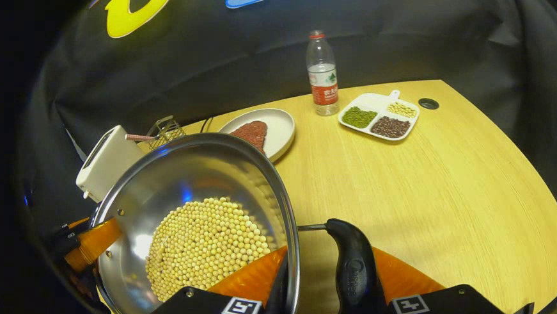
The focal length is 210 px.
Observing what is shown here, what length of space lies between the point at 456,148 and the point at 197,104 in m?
0.679

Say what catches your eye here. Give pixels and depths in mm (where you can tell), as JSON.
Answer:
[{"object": "water bottle", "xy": [322, 74]}, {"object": "wooden table", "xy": [455, 197], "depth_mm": 221}]

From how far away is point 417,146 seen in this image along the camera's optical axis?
320 mm

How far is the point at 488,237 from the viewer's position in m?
0.148

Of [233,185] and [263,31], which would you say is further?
[263,31]

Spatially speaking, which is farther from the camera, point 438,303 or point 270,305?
point 270,305

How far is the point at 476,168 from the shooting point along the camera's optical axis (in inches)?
9.25

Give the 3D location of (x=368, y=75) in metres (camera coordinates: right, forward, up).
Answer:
(0.244, 0.501, 0.267)

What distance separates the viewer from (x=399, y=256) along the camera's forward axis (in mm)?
203

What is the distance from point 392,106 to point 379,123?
83mm

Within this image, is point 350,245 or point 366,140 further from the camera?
point 366,140

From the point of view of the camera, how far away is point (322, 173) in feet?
1.161

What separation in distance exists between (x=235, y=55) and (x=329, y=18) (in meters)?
0.266

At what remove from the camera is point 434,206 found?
0.753 ft

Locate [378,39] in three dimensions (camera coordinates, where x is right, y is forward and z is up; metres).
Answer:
(0.242, 0.413, 0.363)

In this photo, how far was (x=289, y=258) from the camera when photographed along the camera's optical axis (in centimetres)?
10.2

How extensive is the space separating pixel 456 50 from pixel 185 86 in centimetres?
82.3

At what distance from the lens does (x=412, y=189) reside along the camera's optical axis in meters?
0.265
